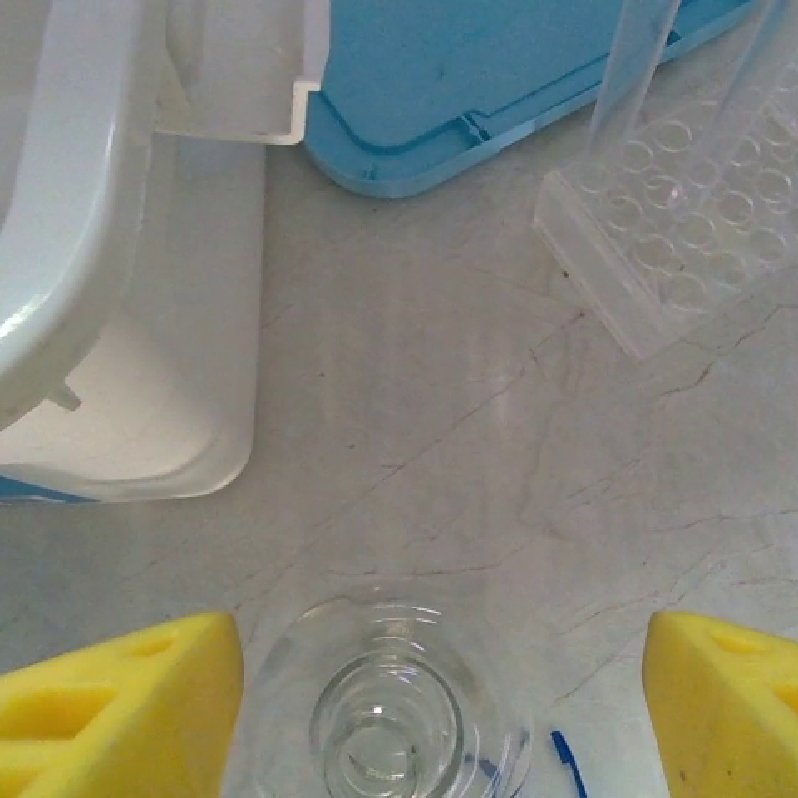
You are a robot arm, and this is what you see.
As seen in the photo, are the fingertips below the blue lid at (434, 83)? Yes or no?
Yes
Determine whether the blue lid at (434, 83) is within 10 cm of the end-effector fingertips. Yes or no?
No
